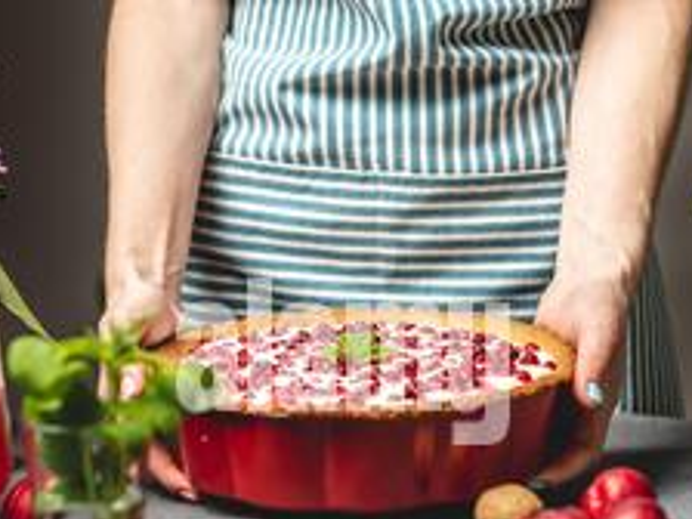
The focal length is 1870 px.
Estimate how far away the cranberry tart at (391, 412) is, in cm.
131.6
